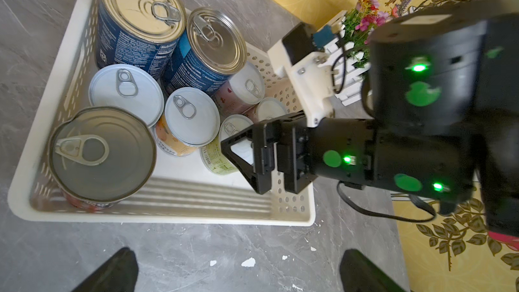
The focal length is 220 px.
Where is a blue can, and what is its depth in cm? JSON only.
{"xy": [208, 58], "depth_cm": 25.6}
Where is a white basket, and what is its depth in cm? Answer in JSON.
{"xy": [189, 197], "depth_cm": 31.0}
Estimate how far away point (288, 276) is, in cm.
37.1
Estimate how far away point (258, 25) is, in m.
0.51
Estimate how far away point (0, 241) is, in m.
0.20
